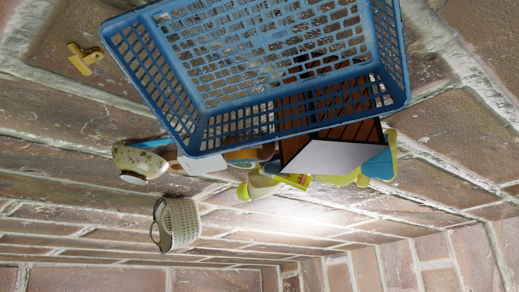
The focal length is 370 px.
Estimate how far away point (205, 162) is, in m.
0.88
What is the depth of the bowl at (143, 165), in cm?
93.6
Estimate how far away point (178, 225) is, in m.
1.27
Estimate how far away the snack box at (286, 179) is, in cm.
105.5
